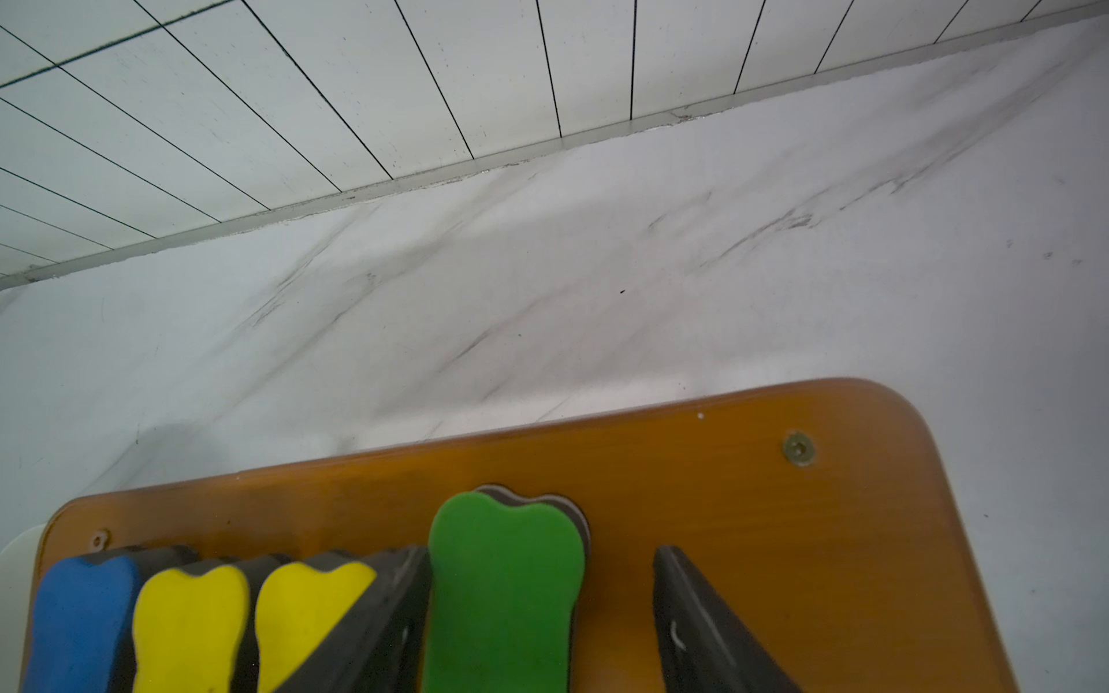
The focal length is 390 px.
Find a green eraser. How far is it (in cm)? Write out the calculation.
Pixel: (506, 554)
Opposite edges: (432, 591), (576, 598)
Apparent span = √((576 - 432)² + (598 - 591)²) = 144 px
Real span ≈ 3.4 cm
Depth = focal length · real span / apparent span = 390 · 3.4 / 144 = 9.2 cm
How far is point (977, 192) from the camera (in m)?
0.241
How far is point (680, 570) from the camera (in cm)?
8.3
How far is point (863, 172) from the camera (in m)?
0.258
